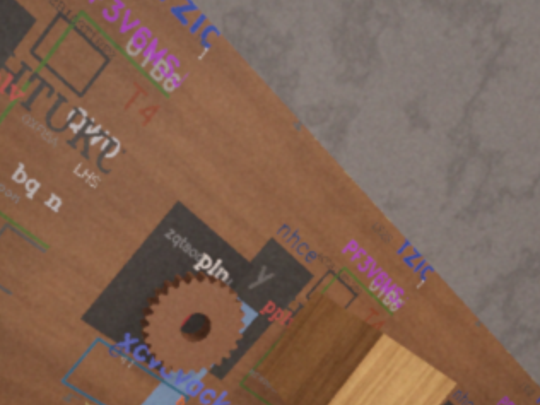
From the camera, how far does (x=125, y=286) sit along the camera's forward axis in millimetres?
181

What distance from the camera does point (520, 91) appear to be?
0.822 feet

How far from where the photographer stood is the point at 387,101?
22.1 centimetres

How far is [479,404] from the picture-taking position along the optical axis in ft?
0.942

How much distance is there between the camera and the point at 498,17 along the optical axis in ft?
0.777

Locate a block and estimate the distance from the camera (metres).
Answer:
[352,381], 0.179 metres

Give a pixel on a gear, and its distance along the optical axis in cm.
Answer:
[197,342], 19.0 cm

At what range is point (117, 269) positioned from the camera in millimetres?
178

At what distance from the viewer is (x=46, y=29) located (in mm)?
155
